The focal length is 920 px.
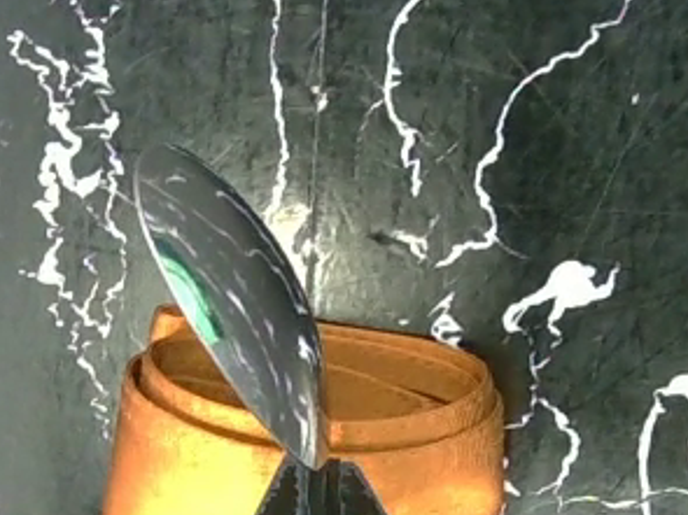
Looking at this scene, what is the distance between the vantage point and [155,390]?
0.17 m

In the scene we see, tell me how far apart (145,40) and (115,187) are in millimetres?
32

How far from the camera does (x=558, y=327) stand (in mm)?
183

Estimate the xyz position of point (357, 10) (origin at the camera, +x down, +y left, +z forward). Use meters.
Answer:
(-0.049, -0.003, 0.188)

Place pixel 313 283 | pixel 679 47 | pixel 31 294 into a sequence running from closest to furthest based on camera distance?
1. pixel 679 47
2. pixel 313 283
3. pixel 31 294

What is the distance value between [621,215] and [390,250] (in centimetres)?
4.6

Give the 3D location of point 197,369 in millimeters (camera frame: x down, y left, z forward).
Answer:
(21, 28, 172)

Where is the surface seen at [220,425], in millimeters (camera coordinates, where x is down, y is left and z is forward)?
(30, 22, 163)

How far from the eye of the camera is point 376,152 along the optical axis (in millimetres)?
190

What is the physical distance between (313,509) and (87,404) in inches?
4.55

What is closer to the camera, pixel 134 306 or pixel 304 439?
pixel 304 439

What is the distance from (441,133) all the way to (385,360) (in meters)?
0.05

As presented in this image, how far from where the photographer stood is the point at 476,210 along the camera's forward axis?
0.18m

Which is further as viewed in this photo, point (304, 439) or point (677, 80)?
point (677, 80)

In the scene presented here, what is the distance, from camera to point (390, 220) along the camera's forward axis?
0.19m

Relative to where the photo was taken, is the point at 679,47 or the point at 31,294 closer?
the point at 679,47

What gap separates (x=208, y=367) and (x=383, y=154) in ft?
0.18

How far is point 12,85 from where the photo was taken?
212mm

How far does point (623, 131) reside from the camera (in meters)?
0.18

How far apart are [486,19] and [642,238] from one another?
52 millimetres

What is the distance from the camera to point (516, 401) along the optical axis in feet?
0.61

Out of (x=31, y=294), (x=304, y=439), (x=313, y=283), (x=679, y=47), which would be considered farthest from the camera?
(x=31, y=294)

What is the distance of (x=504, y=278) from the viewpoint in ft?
0.61
